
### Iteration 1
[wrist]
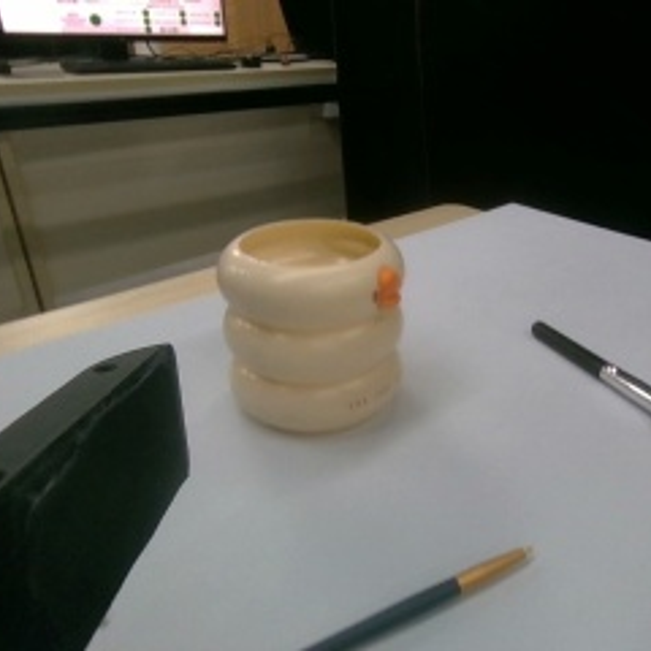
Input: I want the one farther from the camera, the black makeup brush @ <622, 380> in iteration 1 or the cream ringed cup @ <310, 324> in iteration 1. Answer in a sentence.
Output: The black makeup brush is more distant.

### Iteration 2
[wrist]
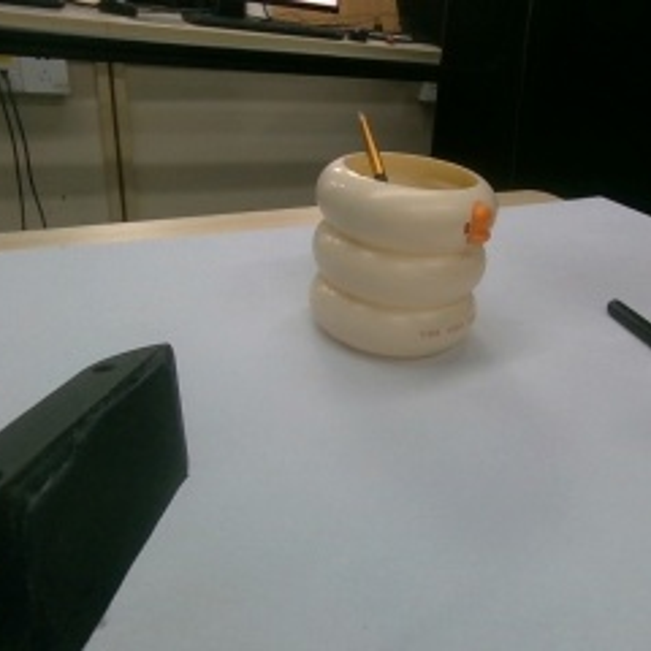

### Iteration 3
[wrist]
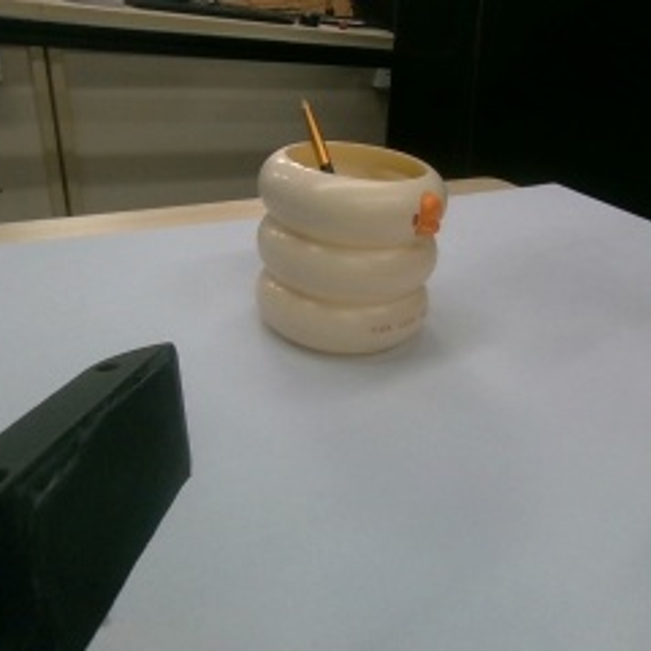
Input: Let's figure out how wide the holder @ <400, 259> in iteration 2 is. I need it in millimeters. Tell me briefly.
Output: Looks like 94 mm.
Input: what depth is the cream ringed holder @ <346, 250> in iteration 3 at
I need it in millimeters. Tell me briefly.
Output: Approximately 296 mm.
